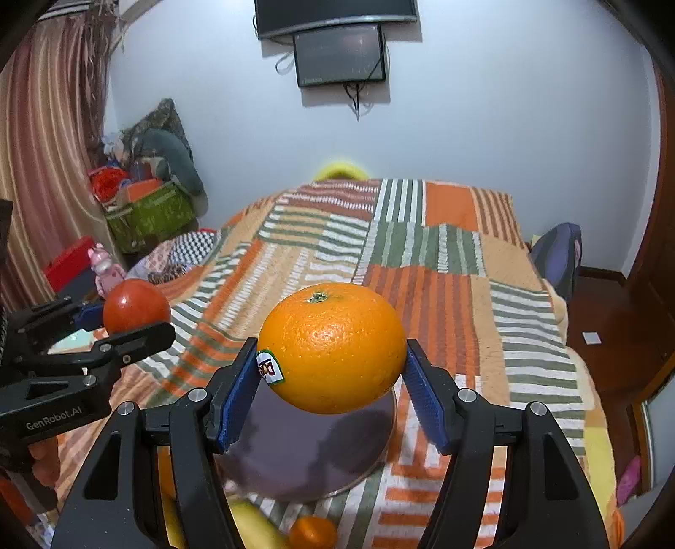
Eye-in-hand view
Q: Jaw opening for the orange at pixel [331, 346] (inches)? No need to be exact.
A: approximately 2 in
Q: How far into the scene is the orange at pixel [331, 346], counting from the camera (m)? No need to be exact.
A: approximately 0.09 m
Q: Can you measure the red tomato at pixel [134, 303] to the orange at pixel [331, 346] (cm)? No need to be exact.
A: approximately 12 cm
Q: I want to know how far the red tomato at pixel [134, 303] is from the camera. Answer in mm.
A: approximately 123 mm
